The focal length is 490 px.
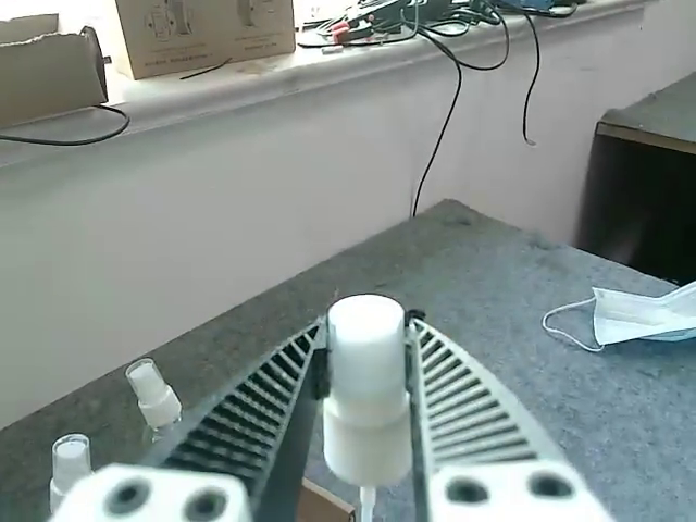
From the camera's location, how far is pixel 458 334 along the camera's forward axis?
1.773ft

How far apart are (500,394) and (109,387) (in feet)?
1.631

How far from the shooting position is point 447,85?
2.337ft

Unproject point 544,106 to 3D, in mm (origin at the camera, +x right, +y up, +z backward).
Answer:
(366, 286, -918)

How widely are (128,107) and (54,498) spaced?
11.64 inches

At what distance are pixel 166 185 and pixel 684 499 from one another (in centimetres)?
51.7

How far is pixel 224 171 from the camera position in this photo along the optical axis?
1.711 ft

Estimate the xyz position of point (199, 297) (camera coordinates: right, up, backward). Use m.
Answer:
(-0.170, -0.043, -0.563)

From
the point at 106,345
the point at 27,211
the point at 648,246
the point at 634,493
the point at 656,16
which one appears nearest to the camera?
the point at 634,493

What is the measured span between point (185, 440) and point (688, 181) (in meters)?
1.391

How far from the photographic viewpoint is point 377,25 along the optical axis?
0.606 metres

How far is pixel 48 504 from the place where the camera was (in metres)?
0.394

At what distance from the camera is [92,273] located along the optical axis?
47.0 centimetres

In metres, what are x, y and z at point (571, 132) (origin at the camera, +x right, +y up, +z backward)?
(0.472, 0.270, -1.041)

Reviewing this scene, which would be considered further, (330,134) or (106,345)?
(330,134)

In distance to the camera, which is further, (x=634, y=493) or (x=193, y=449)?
(x=634, y=493)

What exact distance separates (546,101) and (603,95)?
25.7cm

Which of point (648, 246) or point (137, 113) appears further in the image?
point (648, 246)

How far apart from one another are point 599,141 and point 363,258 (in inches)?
31.60

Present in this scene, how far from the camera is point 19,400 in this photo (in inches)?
18.27

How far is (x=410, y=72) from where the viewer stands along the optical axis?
65.0 centimetres

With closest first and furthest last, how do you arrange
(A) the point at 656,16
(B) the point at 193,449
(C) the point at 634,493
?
(B) the point at 193,449
(C) the point at 634,493
(A) the point at 656,16

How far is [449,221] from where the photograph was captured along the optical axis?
2.507ft
